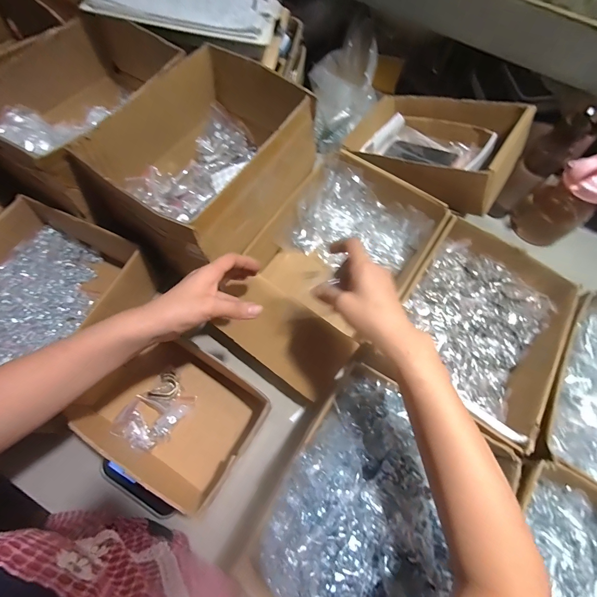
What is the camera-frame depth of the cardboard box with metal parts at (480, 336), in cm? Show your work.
Opposite edges: (406, 292), (553, 380)
True size across the line of sight ≈ 29.8 cm
Size in pixels = √((553 - 406)² + (380 - 292)²) = 171 px
Focal length ≈ 310 px
Depth = focal length · true size / size in pixels = 310 · 29.8 / 171 = 54.0 cm
